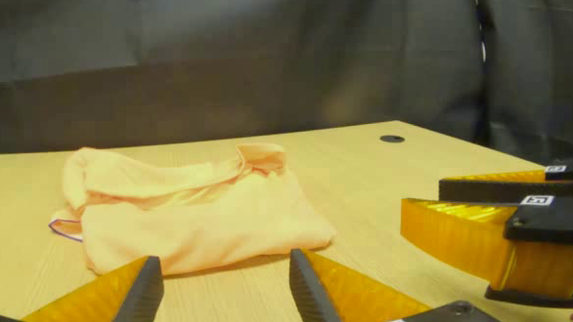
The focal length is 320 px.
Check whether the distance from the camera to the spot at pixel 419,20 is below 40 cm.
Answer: no
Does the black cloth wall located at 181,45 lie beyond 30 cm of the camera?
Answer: yes
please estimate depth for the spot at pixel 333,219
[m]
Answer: about 0.375 m
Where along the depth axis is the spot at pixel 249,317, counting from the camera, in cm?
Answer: about 21.4 cm
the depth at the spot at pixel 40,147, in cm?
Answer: about 57.2 cm
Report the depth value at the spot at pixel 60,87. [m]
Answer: about 0.542 m
